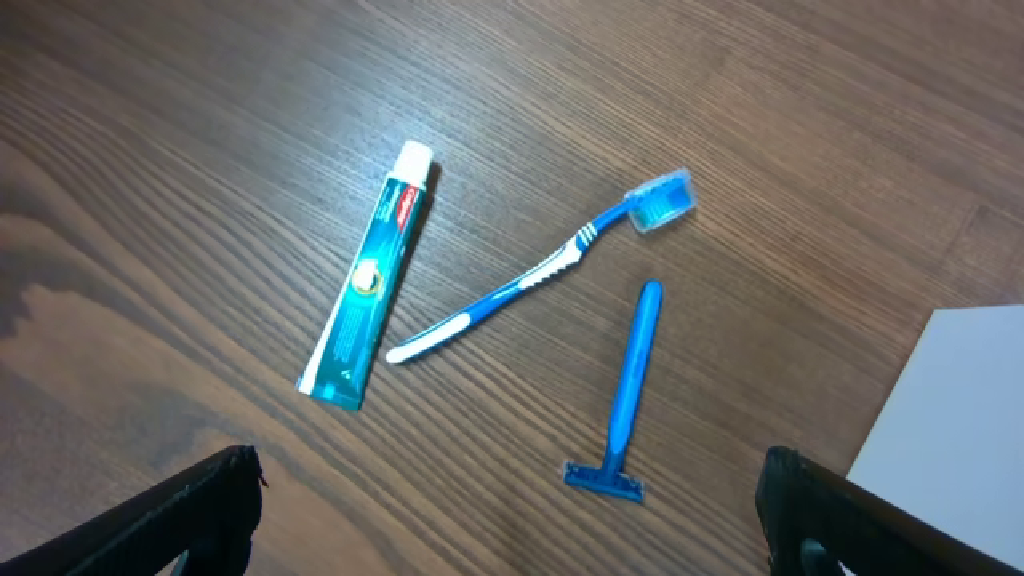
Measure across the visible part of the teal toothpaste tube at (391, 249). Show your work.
Real span ≈ 14.0 cm
Edges: (325, 401), (431, 159)
Span in pixels = sqrt((431 - 325)^2 + (401 - 159)^2) = 264 px
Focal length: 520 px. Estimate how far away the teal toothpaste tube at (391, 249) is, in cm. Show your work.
Distance from the camera = focal length * real span / span in pixels = 520 * 14.0 / 264 = 27.6 cm
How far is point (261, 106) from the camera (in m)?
0.29
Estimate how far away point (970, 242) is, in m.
0.28
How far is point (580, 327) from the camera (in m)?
0.28
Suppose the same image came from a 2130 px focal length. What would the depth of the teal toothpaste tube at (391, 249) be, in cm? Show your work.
Distance from the camera = focal length * real span / span in pixels = 2130 * 14.0 / 264 = 113.0 cm
